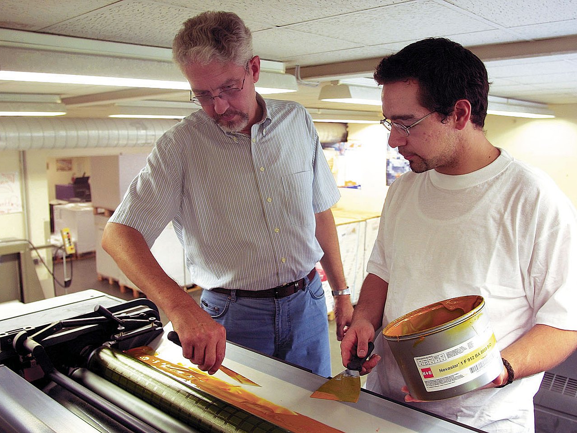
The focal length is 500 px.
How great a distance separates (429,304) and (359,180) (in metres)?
6.44

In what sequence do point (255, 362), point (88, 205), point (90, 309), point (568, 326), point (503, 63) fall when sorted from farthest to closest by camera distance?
point (88, 205)
point (503, 63)
point (90, 309)
point (255, 362)
point (568, 326)

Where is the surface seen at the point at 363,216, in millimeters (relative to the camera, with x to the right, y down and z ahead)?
(994, -6, 6623)

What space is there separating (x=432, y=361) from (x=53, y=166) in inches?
514

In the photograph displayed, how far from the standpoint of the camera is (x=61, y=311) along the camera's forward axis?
1539mm

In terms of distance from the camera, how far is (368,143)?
735cm

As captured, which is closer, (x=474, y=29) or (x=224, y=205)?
(x=224, y=205)

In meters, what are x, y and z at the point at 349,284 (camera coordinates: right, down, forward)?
(0.73, 0.81, 6.03)

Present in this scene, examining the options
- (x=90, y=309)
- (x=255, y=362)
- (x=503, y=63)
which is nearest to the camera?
(x=255, y=362)

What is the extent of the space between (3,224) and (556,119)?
661cm

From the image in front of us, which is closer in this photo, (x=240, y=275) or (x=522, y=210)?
(x=522, y=210)

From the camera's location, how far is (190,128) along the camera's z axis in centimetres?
167

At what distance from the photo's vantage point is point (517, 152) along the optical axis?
6437 mm

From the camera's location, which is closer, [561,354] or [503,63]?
[561,354]

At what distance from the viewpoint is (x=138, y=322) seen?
1.41m

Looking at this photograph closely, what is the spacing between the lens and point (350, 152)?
758 centimetres

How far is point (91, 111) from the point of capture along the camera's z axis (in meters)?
6.00

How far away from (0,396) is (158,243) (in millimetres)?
5474

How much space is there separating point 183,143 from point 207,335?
753 millimetres

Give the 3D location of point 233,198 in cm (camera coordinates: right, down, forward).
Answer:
(-18, -6, 167)

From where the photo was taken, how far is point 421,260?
1.27m

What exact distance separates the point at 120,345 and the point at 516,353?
38.7 inches

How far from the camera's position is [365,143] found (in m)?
7.39
